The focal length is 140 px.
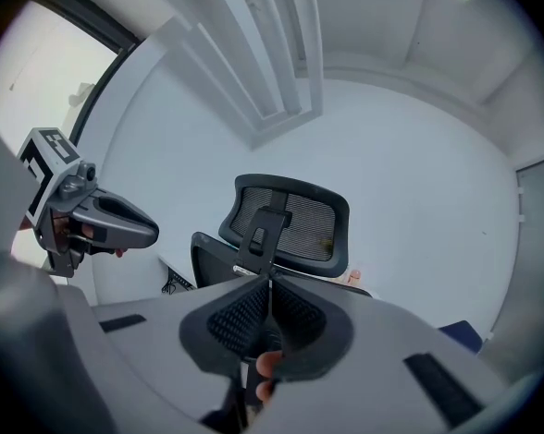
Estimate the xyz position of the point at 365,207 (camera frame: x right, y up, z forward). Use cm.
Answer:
(61.3, 5.8, 81.1)

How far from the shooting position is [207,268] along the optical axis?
0.374 meters

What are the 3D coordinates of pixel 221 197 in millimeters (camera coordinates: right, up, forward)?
(-351, 137, 934)

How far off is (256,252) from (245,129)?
1.065 metres

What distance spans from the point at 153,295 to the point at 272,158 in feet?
3.866

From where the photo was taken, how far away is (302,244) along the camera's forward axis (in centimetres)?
28.1

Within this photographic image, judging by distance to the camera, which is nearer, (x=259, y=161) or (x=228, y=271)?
(x=228, y=271)

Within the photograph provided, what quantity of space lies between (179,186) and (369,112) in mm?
1448

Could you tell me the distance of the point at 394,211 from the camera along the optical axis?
748 mm

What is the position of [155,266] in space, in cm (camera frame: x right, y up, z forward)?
(-58.9, -25.8, 57.5)

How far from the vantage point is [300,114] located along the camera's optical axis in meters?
0.973

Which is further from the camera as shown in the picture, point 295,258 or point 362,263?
point 362,263

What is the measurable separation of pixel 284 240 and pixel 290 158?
848mm

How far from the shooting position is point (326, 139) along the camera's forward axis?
2.973 feet

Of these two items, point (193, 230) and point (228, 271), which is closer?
point (228, 271)

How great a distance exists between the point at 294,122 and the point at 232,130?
502 mm

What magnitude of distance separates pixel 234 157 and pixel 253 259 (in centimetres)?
91.8

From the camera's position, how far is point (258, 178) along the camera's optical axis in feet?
0.944

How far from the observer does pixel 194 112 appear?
574mm

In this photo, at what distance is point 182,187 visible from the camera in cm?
65.0

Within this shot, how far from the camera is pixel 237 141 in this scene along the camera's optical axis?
36.68 inches
